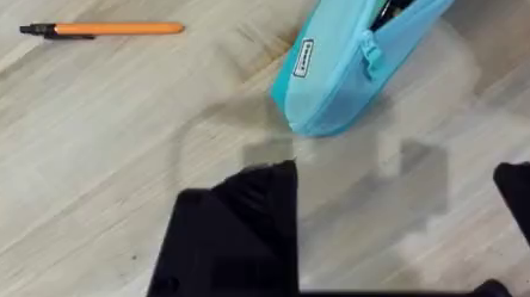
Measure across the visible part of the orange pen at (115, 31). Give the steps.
Actual size ~ 14.5 cm
Edge pixels: (20, 31), (182, 31)
Apparent size = 182 - 20 = 162 px
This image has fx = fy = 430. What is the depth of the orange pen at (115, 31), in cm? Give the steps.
Distance = focal length * actual size / apparent size = 430 * 14.5 / 162 = 38.5 cm
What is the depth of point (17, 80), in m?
0.40
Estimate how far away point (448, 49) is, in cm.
41.1
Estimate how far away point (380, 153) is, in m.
0.41
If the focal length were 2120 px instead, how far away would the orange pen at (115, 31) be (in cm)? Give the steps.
Distance = focal length * actual size / apparent size = 2120 * 14.5 / 162 = 189.8 cm
